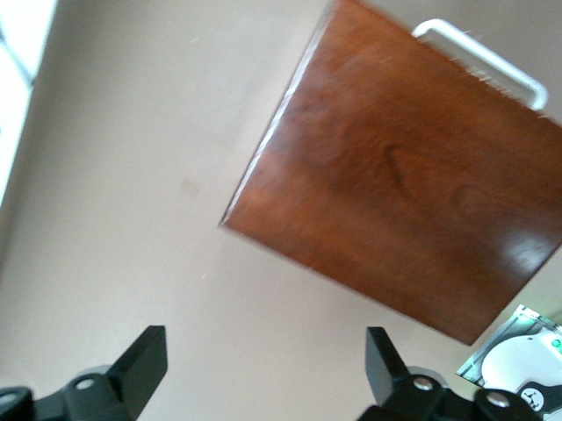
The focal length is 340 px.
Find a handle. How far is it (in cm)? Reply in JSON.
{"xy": [442, 26], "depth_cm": 34.9}
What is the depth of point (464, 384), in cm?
70.2
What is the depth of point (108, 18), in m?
0.50
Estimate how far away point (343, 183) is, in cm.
35.6
